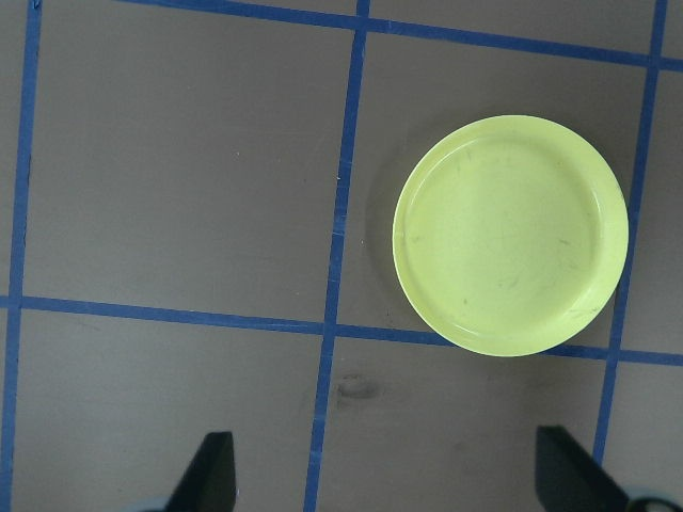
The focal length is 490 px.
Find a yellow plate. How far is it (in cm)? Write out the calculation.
Pixel: (510, 223)
Endpoints: (510, 115), (510, 355)
Size in pixels = 355 - 115 = 240 px
True size: about 18.5 cm
Depth = focal length * true size / size in pixels = 490 * 18.5 / 240 = 37.8 cm
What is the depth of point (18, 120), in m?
0.36
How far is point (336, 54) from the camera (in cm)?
37.4
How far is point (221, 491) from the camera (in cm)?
13.0
